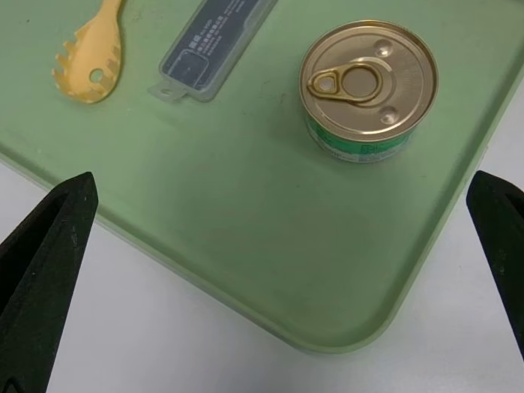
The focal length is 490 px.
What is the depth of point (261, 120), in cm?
27.9
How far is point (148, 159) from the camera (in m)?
0.28
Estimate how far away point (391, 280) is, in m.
0.25
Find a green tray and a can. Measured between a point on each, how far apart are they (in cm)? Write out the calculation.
Green tray: at (296, 230), depth ≈ 26.0 cm
Can: at (369, 71), depth ≈ 24.0 cm
Difference across the image ≈ 8.7 cm
Depth difference = 26.0 − 24.0 = 2.0 cm
Straight-line distance = √(difference across the image² + depth difference²) = √(8.7² + 2.0²) = 8.9 cm
